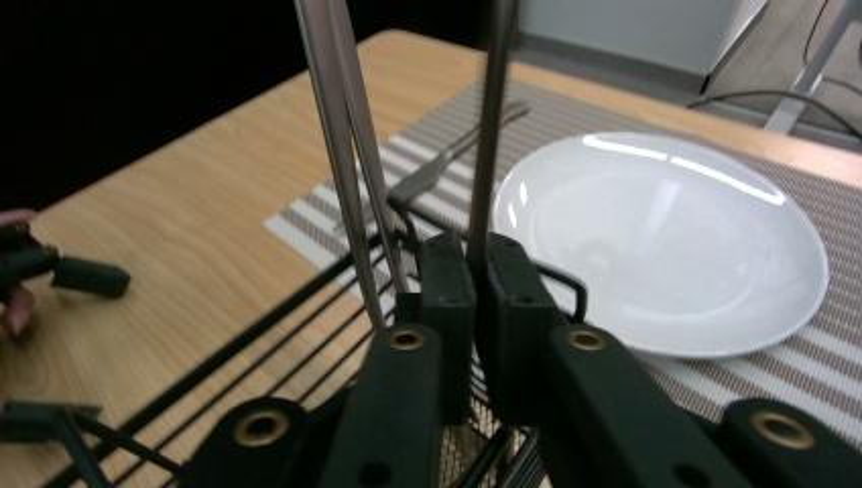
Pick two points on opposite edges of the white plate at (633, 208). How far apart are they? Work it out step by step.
Real size ≈ 19.9 cm
Edge pixels: (529, 156), (799, 326)
Size in the image = √((799 - 529)² + (326 - 156)²) = 319 px
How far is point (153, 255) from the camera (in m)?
0.333
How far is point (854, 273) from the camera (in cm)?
27.3
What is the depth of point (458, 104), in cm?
44.6
